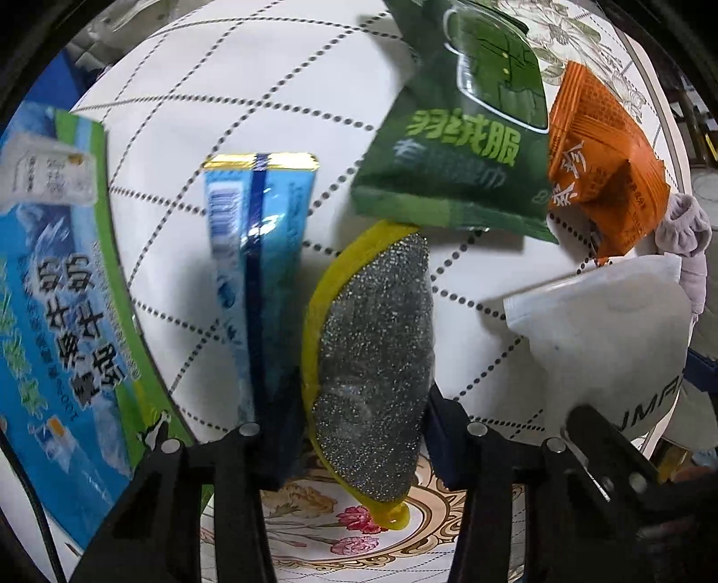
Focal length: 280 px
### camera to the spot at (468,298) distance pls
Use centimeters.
about 8.8 centimetres

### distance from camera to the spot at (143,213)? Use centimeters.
about 7.9 centimetres

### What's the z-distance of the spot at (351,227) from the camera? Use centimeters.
about 8.4 centimetres

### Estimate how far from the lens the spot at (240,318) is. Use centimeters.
about 9.0 centimetres

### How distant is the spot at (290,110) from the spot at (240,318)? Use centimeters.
about 7.4 centimetres

